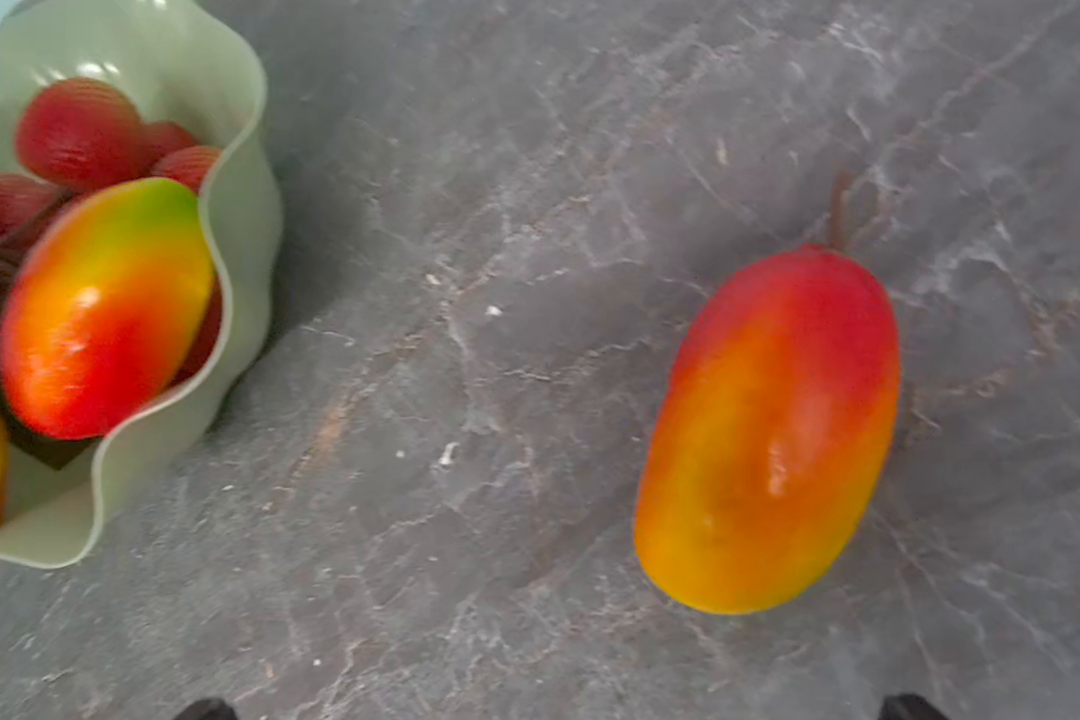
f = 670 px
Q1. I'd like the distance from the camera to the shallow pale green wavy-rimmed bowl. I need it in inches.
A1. 11.2 inches or so.

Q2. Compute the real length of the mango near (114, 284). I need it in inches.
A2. About 3.4 inches, I think.

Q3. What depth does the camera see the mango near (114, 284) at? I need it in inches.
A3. 7.8 inches from the camera.

